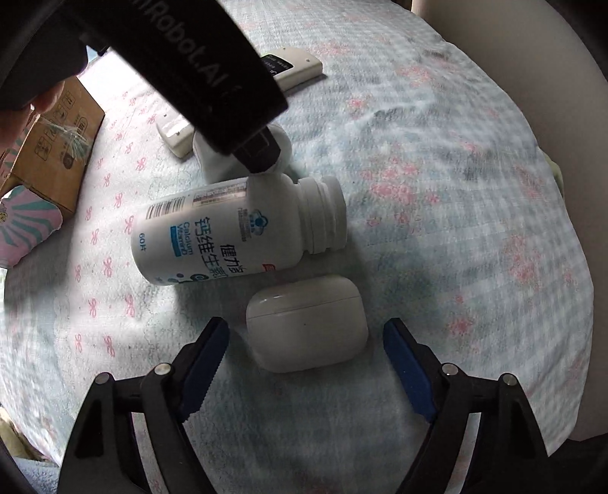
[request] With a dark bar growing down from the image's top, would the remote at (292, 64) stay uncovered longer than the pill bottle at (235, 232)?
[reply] No
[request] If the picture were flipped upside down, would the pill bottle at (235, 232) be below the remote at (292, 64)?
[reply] No
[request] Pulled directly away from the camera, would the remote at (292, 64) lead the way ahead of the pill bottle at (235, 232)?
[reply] Yes
